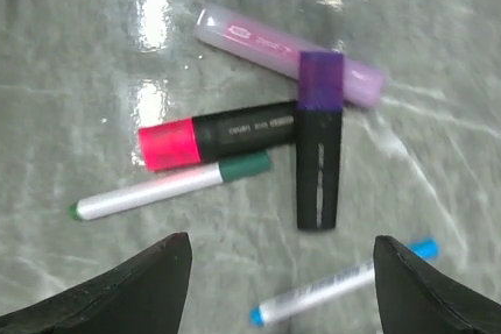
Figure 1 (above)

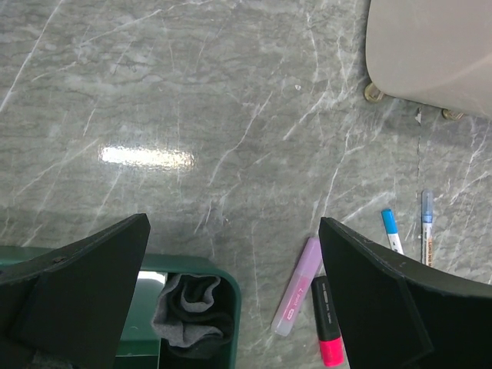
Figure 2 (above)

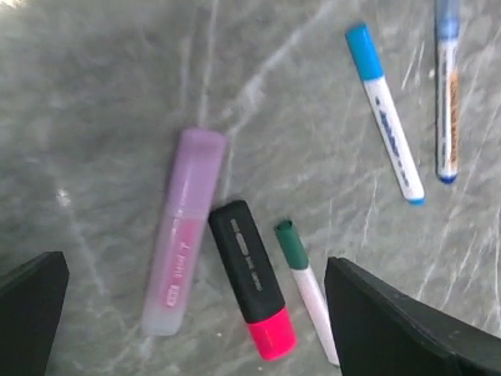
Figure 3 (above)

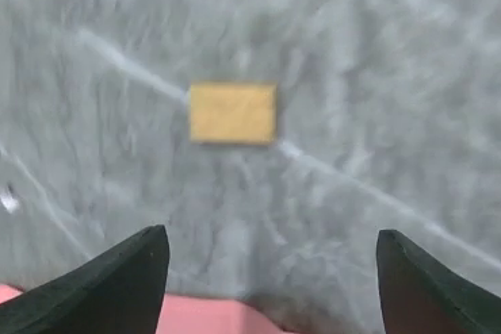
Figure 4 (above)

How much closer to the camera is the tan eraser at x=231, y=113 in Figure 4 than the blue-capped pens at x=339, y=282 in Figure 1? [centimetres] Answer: 7 cm.
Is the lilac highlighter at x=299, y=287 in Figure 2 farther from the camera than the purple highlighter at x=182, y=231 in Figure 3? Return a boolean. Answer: True
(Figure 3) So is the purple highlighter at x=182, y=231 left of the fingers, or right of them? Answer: Left.
